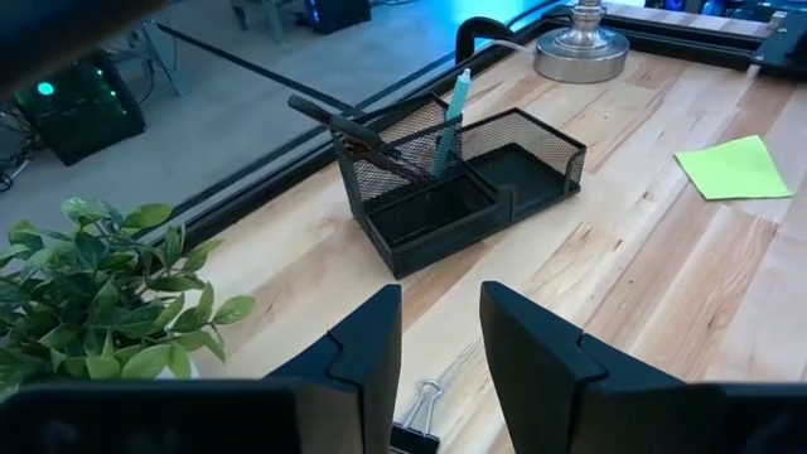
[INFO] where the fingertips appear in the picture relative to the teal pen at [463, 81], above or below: below
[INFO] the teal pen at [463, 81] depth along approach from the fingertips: 24 cm
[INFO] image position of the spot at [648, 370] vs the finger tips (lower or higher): lower
